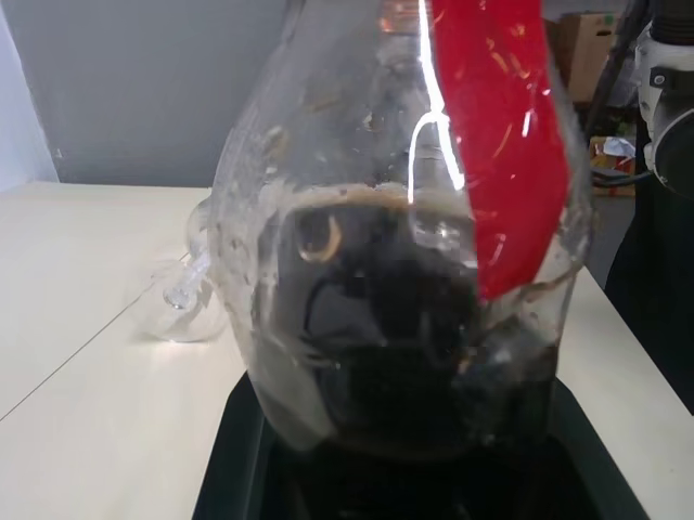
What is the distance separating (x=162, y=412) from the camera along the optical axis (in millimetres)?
253

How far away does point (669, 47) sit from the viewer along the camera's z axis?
228mm

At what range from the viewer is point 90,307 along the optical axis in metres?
0.358

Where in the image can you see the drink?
[412,356]

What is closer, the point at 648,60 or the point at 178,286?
the point at 648,60

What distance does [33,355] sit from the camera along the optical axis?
30.4 cm

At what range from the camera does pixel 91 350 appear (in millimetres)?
307

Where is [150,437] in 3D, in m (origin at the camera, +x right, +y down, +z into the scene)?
(-0.110, 0.098, 0.236)

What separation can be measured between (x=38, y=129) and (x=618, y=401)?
0.892 meters

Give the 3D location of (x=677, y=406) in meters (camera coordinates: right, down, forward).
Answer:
(0.197, 0.087, 0.251)

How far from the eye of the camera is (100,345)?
0.311 m

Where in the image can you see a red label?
(493,131)

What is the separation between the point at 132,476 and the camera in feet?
0.702

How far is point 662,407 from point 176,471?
0.277 m

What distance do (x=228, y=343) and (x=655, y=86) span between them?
1.024 feet

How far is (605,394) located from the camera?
260 millimetres

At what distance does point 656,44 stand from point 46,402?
0.416 meters

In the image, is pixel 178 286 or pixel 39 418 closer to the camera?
pixel 39 418
